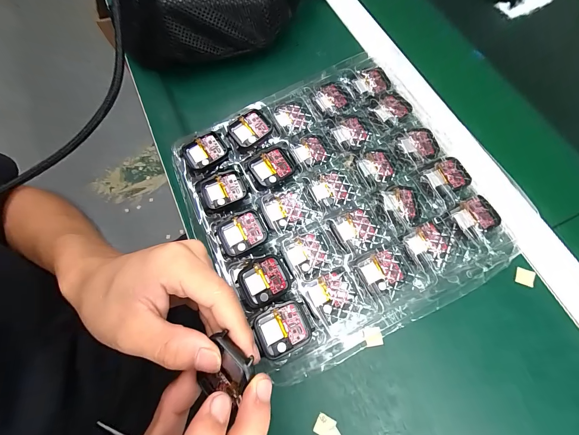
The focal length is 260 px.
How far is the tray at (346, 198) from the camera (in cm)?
26.4
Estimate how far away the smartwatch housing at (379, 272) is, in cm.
23.9
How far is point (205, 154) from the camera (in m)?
0.27
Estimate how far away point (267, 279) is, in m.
0.23
